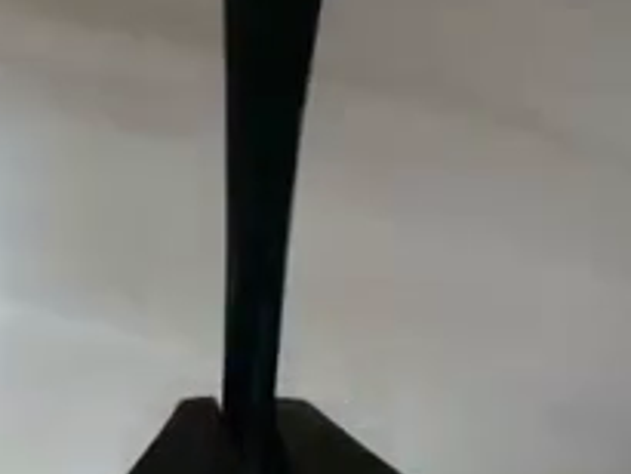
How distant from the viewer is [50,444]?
22.4 cm

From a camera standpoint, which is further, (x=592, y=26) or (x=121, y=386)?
(x=121, y=386)

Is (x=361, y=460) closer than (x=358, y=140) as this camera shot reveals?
Yes

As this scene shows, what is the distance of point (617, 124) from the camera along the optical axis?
15.0 cm

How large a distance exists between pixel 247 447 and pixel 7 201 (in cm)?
9.0

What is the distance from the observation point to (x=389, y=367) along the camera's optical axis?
0.196 meters

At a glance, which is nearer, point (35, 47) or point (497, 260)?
point (35, 47)

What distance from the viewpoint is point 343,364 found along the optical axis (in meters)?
0.196

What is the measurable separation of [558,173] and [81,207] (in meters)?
0.075

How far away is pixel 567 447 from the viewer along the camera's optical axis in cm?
21.3

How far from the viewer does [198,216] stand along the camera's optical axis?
166 mm

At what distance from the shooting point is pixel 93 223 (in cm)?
16.8

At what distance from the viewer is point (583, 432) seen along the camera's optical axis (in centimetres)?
20.9

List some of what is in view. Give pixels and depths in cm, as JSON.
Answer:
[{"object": "dark fork", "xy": [275, 53], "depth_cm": 9.2}]

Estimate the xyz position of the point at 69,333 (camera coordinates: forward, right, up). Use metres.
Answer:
(0.191, -0.049, -0.019)

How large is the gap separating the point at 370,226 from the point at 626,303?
47 millimetres

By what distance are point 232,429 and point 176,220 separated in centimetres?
7.6

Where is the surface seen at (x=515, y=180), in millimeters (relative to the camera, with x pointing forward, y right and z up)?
(158, 29, 8)
